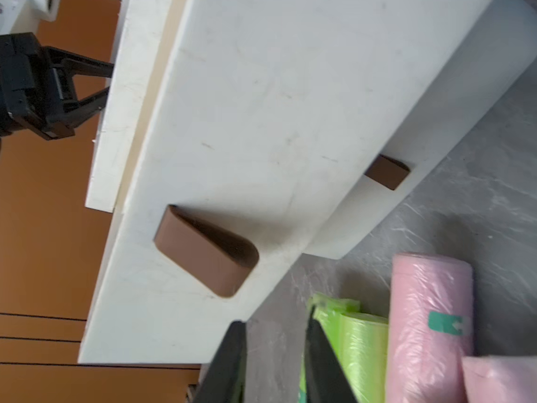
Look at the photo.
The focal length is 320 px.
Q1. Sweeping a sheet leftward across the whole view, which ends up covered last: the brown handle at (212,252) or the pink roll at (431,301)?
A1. The brown handle.

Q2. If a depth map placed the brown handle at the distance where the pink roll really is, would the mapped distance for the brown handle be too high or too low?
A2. Too high.

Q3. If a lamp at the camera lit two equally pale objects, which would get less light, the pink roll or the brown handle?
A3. The pink roll.

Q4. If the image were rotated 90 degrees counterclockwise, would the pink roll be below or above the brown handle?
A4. Above.

